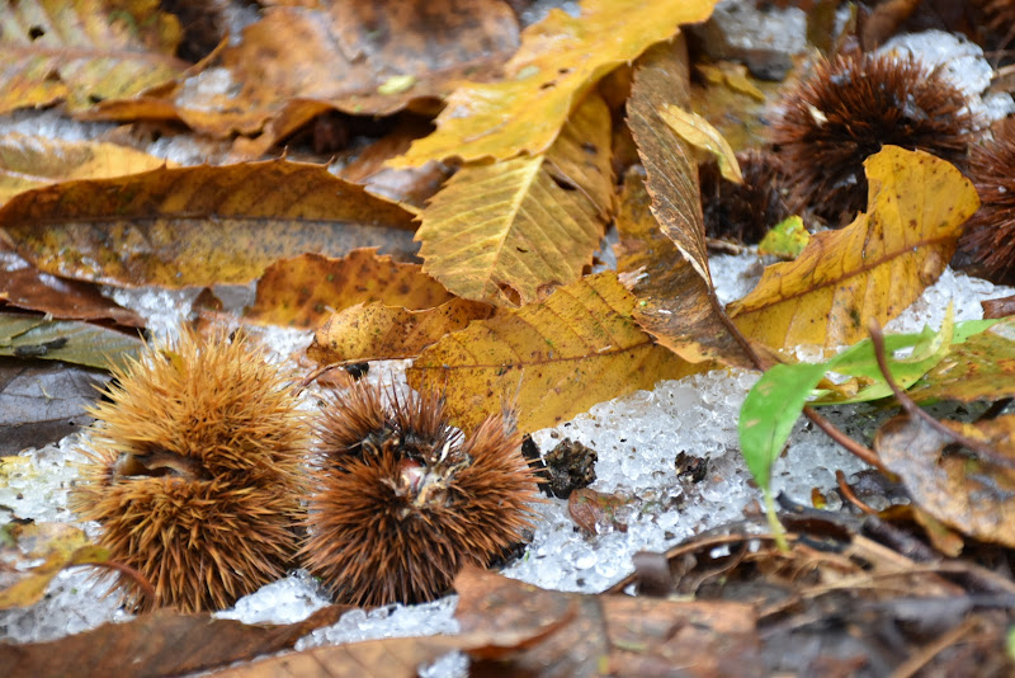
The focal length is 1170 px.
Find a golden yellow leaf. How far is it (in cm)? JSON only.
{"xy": [547, 358], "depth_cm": 32.4}
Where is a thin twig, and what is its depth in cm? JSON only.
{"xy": [845, 439], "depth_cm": 28.2}
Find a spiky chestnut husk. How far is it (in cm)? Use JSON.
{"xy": [196, 472], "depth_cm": 30.4}
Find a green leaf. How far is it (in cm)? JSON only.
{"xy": [774, 414], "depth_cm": 27.7}
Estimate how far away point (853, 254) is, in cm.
33.4
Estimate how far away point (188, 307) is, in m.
0.389
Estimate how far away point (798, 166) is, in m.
0.403
